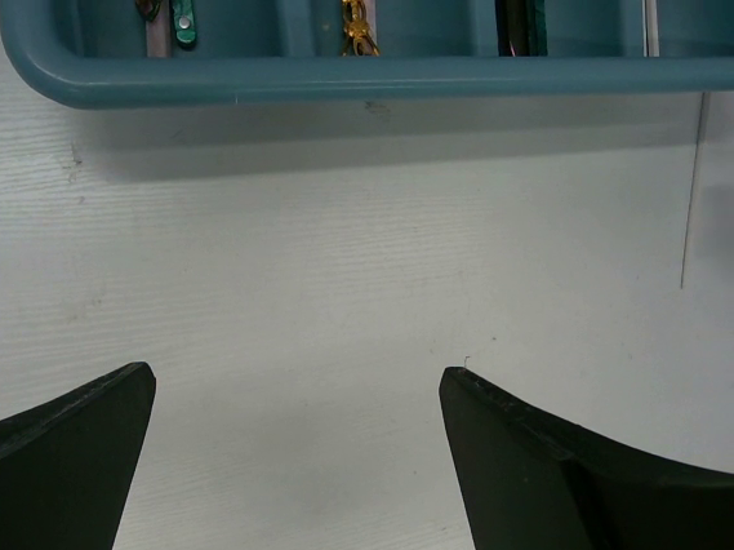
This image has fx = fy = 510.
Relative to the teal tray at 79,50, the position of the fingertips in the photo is lower.
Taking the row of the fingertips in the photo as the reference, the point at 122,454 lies below it.
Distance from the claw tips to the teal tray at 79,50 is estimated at 0.19 m.
